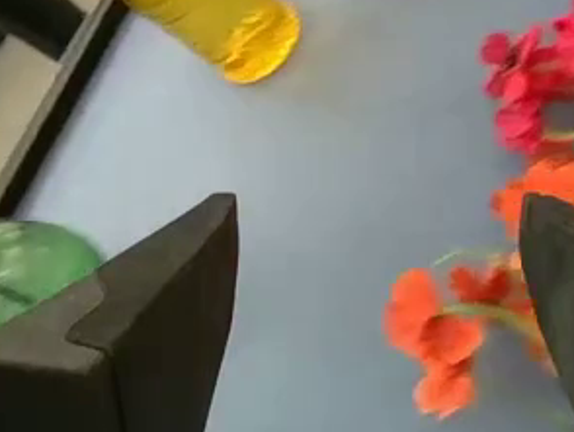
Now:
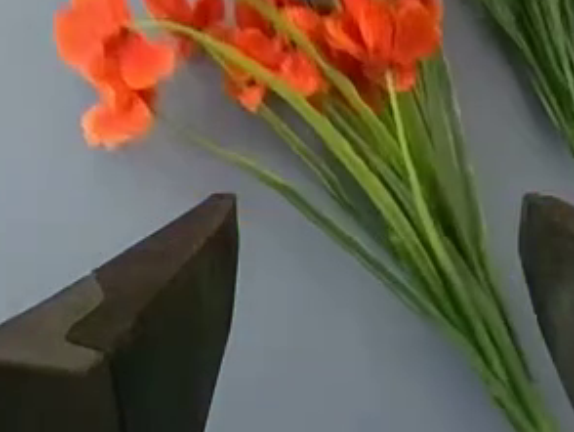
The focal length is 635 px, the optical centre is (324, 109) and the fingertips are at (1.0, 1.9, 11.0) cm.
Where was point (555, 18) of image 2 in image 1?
out of view
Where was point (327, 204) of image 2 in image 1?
out of view
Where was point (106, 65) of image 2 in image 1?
[427, 345]
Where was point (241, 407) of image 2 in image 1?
out of view
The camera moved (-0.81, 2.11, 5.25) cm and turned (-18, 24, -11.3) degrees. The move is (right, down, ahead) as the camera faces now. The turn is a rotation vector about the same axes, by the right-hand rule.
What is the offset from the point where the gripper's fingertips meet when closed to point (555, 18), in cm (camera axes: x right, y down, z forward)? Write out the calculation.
Match in image 1: out of view, so can't triangulate
Estimated depth: about 19.6 cm
Right of the camera = (x - centre x) * depth / focal length = (555 - 324) * 19.6 / 635 = 7.1 cm
Down from the camera = (y - centre y) * depth / focal length = (18 - 109) * 19.6 / 635 = -2.8 cm
From the fingertips = (right, down, depth) - fingertips = (7.1, -2.8, 19.6) - (1.0, 1.9, 11.0) = (6.1, -4.7, 8.6) cm
Between the fingers? no
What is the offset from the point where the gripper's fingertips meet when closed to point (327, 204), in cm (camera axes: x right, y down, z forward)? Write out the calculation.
Match in image 1: out of view, so can't triangulate
Estimated depth: about 20.8 cm
Right of the camera = (x - centre x) * depth / focal length = (327 - 324) * 20.8 / 635 = 0.1 cm
Down from the camera = (y - centre y) * depth / focal length = (204 - 109) * 20.8 / 635 = 3.1 cm
From the fingertips = (right, down, depth) - fingertips = (0.1, 3.1, 20.8) - (1.0, 1.9, 11.0) = (-0.9, 1.2, 9.8) cm
Between the fingers? no
